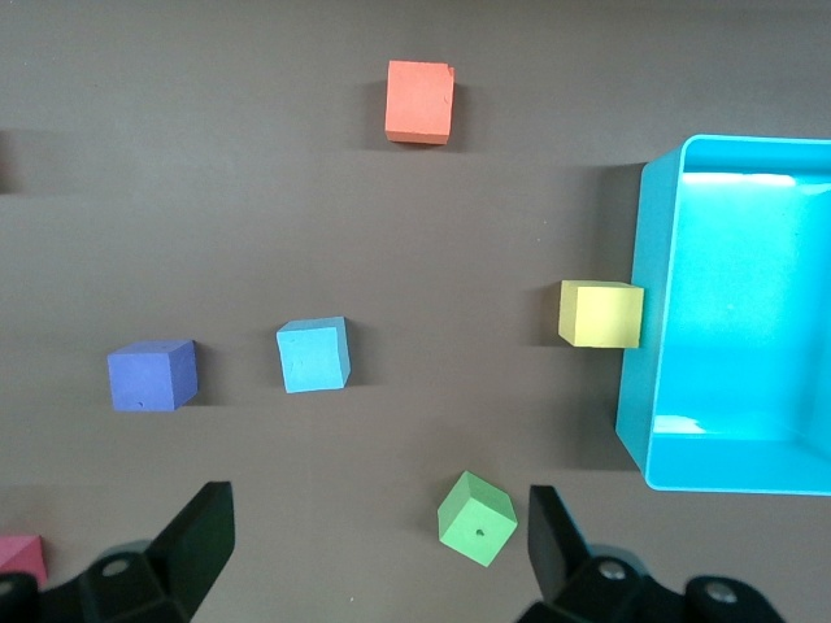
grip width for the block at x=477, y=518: 79 millimetres
